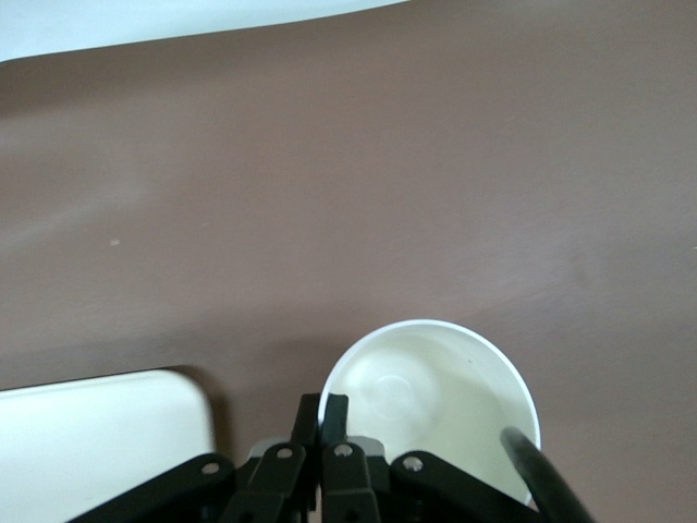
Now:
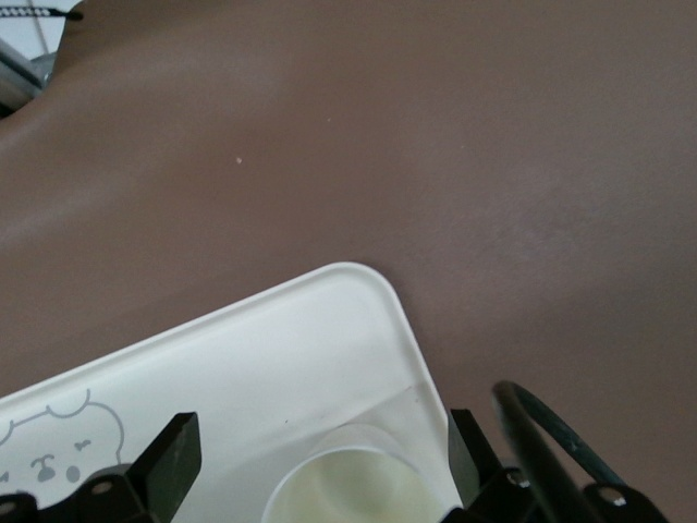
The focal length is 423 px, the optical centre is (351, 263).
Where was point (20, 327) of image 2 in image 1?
out of view
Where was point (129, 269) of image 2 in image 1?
out of view
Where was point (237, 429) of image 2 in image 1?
[34, 497]
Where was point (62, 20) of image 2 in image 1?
out of view
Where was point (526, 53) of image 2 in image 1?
[402, 206]
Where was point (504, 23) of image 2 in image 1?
[390, 169]
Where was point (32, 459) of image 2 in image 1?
out of view
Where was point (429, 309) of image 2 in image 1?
[234, 434]
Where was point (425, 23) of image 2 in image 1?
[314, 150]
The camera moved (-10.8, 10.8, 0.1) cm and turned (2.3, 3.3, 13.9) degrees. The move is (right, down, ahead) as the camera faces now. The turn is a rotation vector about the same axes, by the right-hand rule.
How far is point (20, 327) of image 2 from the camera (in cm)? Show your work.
Match in image 1: out of view, so can't triangulate
Depth ~ 26.7 cm
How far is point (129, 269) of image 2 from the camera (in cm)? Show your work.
Match in image 1: out of view, so can't triangulate
Depth ~ 26.9 cm
